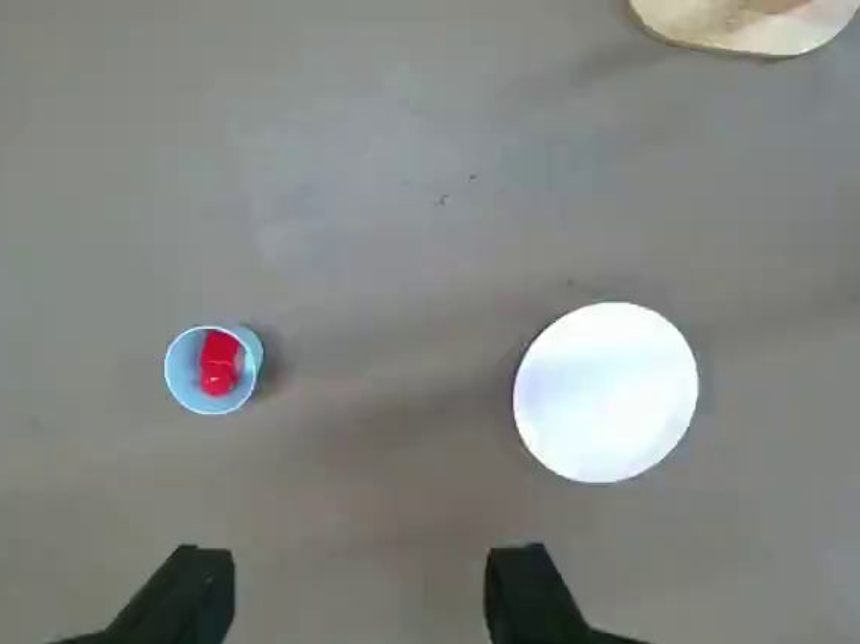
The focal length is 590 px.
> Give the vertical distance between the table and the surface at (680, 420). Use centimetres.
It's 1.5 cm up.
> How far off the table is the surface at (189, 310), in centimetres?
Its height is 0.0 cm.
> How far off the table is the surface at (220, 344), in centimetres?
It's 4.4 cm up.
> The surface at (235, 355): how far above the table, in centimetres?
Its height is 4.4 cm.
